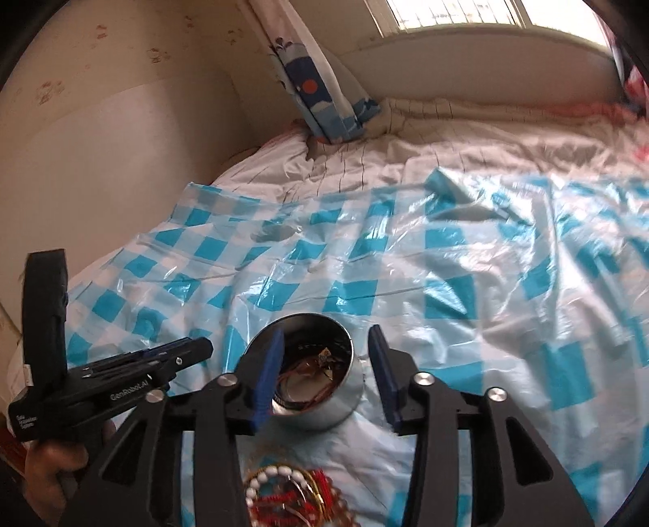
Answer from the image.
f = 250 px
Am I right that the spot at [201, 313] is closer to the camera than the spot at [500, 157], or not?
Yes
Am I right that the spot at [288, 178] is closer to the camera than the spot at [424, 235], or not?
No
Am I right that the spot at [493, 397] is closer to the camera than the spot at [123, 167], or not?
Yes
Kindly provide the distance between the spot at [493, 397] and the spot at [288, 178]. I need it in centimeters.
71.4
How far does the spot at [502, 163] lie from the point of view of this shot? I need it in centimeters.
40.3
